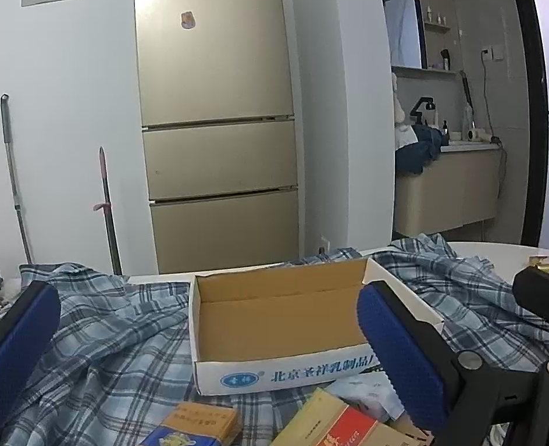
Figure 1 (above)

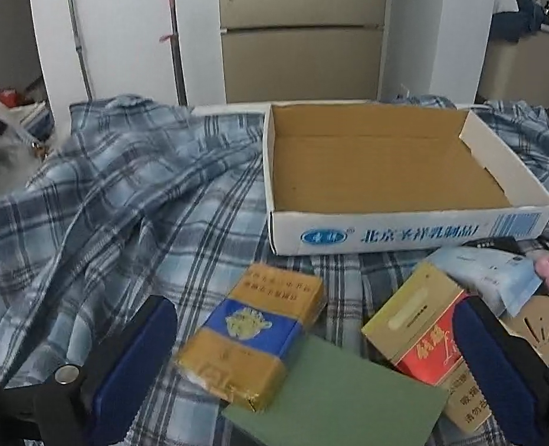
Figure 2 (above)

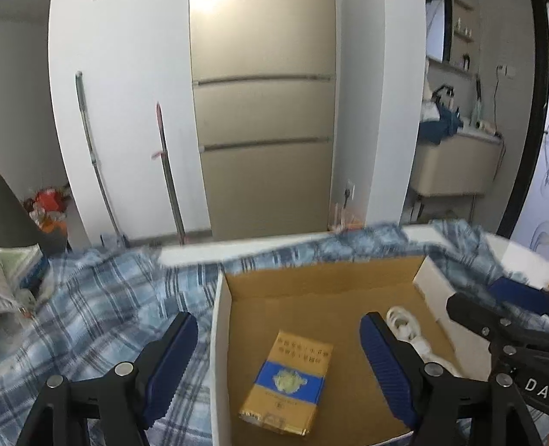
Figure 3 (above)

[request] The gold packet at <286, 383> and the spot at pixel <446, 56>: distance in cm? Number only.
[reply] 213.1
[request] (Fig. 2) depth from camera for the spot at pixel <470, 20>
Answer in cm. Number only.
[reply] 105.7
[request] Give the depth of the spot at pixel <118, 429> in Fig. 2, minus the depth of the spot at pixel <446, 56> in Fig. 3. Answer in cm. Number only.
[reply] -124.2
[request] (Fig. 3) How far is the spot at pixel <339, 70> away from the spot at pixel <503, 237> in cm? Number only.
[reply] 168.6
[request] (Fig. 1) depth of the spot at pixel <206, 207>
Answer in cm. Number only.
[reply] 119.7
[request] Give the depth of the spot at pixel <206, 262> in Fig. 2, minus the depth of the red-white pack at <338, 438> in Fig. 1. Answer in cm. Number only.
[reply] 5.8
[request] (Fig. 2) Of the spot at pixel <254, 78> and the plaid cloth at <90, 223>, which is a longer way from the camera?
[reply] spot at pixel <254, 78>
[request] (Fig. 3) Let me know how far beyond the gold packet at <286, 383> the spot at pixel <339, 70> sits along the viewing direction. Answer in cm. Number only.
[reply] 114.7
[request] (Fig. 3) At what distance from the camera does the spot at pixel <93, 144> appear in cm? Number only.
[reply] 123.9
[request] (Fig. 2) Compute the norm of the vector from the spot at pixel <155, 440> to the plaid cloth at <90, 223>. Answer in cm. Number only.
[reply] 17.1
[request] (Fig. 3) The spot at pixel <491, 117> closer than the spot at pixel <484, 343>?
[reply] No
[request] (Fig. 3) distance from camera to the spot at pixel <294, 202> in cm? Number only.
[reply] 111.8
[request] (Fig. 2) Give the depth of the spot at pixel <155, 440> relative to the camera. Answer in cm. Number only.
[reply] 16.1
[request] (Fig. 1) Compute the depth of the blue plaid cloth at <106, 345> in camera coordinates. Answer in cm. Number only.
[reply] 31.7
